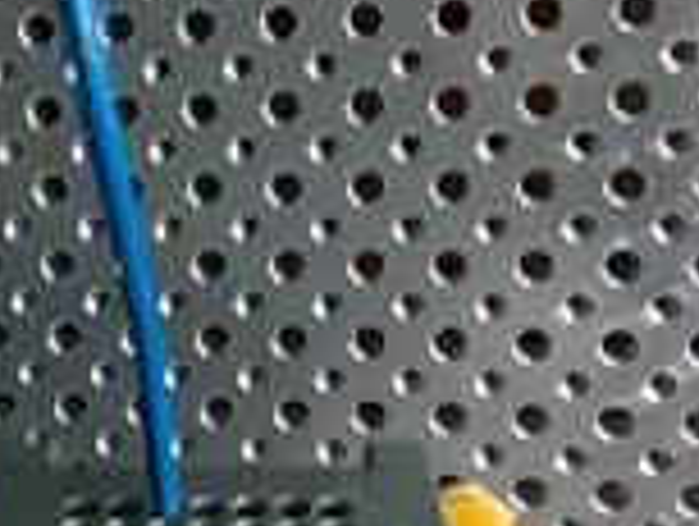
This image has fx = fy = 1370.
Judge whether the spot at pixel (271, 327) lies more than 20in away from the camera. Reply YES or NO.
NO
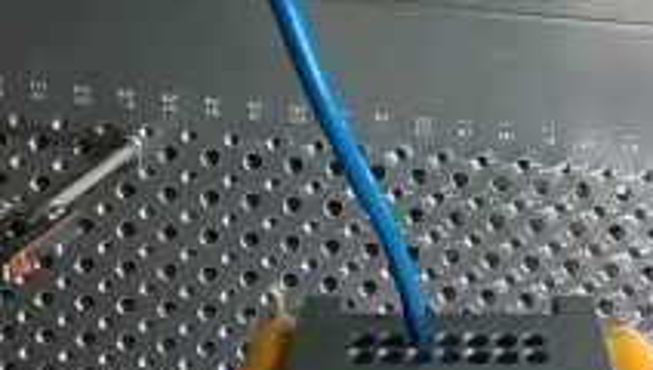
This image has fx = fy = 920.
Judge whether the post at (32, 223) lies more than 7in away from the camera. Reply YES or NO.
YES
